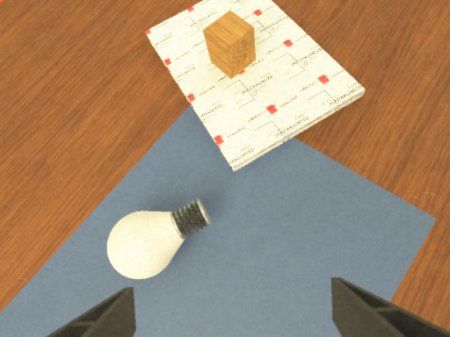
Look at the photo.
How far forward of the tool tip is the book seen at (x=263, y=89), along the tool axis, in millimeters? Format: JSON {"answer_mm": 189}
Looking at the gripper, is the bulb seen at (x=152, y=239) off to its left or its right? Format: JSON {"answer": "left"}
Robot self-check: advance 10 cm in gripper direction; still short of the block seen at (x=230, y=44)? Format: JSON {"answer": true}
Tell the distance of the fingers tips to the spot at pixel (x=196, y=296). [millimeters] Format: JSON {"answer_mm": 141}
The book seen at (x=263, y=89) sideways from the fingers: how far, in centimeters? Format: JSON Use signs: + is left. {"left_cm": -3.6}
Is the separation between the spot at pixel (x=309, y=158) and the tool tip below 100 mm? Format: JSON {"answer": false}
